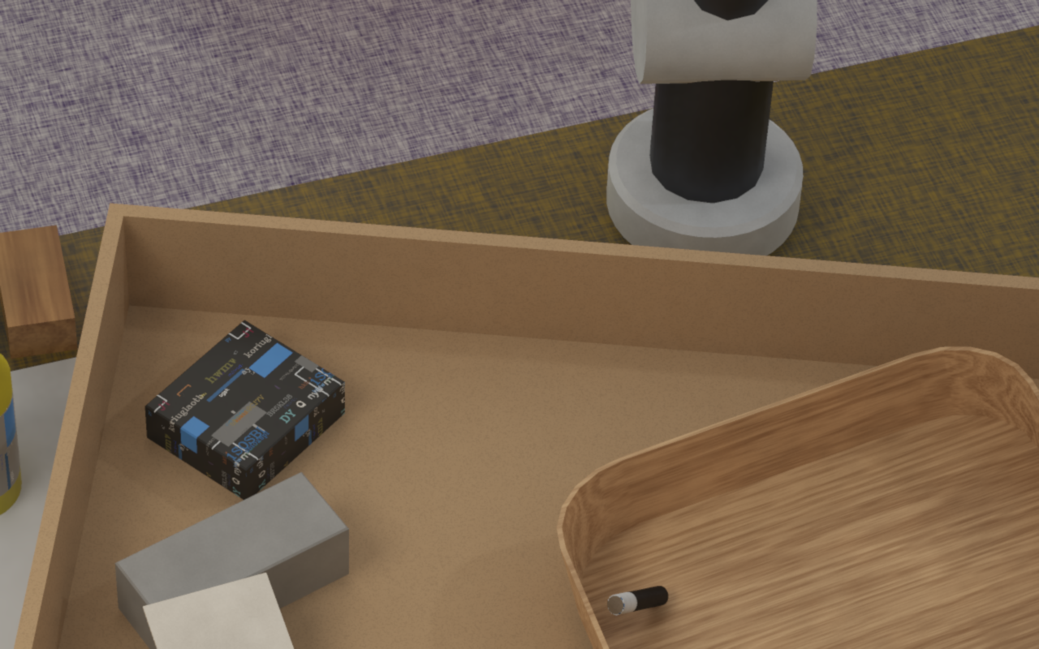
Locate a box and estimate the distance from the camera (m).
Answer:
(245, 410), 2.001 m

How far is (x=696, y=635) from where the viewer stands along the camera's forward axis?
1.91 metres

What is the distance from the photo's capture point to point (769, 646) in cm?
189.5

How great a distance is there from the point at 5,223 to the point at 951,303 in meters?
1.22

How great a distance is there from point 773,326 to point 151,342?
13.58 inches

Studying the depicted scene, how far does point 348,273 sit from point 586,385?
0.476ft

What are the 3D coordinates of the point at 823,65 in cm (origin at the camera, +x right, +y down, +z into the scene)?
(26.3, -22.4, 322.1)

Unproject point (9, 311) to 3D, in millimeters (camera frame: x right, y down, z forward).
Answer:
(-281, -7, 2050)

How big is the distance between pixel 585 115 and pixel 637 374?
1.12 meters

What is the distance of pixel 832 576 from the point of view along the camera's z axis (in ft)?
6.30

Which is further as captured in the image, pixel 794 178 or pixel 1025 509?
pixel 794 178

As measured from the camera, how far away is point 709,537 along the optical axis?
6.425 feet

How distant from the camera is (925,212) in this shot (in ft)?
7.09

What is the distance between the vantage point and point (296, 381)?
2016 millimetres

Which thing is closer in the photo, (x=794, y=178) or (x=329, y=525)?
(x=329, y=525)

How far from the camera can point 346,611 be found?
194.6cm

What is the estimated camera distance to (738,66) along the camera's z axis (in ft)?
6.63
